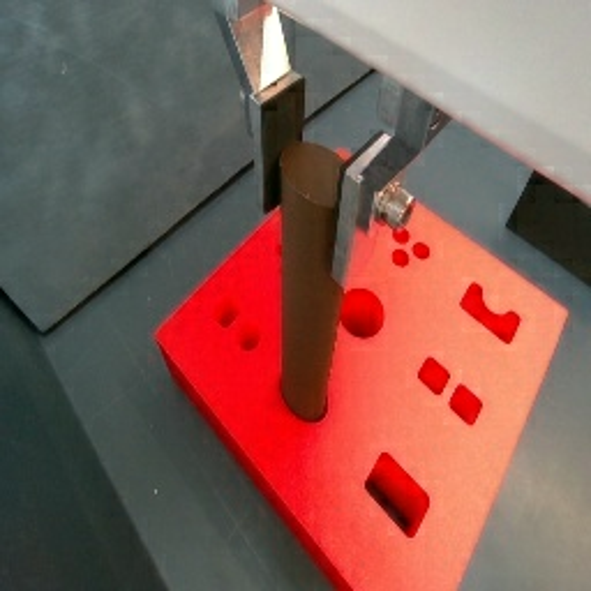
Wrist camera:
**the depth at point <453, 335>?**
27.2cm

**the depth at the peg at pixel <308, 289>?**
16.0cm

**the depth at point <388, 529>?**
21.2cm

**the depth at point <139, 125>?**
36.0cm

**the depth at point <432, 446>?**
23.4cm

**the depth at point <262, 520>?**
26.0cm

